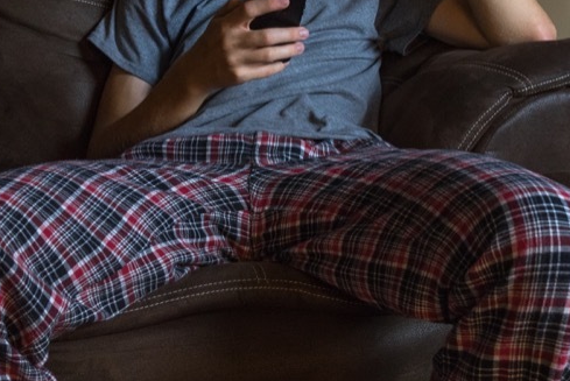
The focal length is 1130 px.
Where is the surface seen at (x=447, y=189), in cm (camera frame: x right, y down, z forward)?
(18, 0, 124)

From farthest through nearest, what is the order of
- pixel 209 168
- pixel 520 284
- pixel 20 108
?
pixel 20 108 > pixel 209 168 > pixel 520 284

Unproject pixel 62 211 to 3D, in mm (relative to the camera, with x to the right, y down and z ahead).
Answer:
(-245, 23, 1242)

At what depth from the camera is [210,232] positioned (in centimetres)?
134

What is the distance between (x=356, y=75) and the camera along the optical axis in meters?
1.64

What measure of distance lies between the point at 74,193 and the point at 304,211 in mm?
267

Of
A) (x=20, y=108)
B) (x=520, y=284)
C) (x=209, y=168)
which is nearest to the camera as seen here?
(x=520, y=284)

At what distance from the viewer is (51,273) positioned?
3.94ft

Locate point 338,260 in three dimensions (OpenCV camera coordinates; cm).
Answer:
(6, 8, 128)

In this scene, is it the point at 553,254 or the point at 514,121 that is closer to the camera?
the point at 553,254

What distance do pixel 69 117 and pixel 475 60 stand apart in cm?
61

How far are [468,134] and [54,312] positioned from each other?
0.59 m

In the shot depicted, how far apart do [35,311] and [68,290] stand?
5 centimetres

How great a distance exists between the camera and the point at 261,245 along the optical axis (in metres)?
1.35

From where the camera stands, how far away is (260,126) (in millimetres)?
1510

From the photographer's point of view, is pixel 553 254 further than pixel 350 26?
No

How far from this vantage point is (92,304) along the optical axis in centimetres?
124

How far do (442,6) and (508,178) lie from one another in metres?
0.53

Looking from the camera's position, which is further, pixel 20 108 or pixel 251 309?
pixel 20 108

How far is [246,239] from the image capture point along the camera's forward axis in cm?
135

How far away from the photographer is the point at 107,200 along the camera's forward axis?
4.21 ft

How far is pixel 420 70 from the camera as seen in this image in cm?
168

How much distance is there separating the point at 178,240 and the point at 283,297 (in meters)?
0.14
